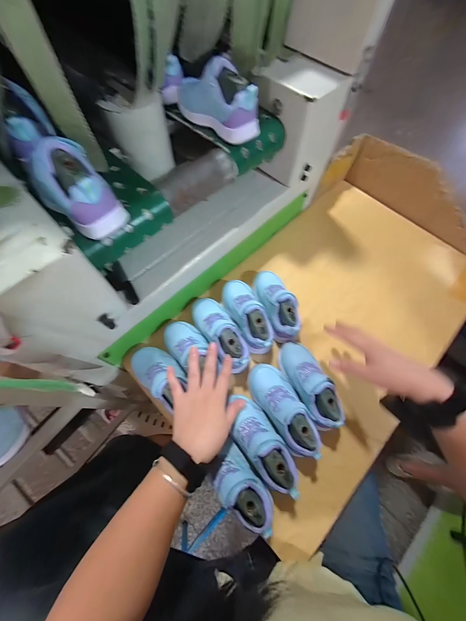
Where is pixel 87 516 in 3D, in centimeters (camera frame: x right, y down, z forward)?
(-24.7, 35.0, 40.7)

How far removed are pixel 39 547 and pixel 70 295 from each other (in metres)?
0.402

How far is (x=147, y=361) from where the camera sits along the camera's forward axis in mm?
444

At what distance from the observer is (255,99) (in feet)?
1.190

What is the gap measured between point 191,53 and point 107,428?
2.634 feet

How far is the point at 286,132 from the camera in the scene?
45.5 centimetres

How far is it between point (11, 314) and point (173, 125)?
427 millimetres

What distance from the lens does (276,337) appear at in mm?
509

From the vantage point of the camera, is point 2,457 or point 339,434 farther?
point 339,434

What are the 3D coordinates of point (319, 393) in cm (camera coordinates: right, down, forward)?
(14.7, 14.1, 41.0)

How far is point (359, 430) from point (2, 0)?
0.721 m

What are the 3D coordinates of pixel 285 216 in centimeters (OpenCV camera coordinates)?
(13.7, -24.5, 62.8)

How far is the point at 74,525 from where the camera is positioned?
15.47 inches

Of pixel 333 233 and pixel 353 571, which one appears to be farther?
pixel 333 233

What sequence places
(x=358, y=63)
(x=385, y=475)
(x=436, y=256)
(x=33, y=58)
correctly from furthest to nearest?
1. (x=385, y=475)
2. (x=436, y=256)
3. (x=358, y=63)
4. (x=33, y=58)

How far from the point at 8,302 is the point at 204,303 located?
319 mm

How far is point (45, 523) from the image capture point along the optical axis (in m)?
0.387

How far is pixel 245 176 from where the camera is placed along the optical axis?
1.675 feet

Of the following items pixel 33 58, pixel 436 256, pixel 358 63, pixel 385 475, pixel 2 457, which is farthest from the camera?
pixel 385 475

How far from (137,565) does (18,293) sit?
0.318m

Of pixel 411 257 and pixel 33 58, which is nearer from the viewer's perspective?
pixel 33 58

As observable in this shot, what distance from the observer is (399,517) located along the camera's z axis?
101.2 cm

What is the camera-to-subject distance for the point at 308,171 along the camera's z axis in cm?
52.0
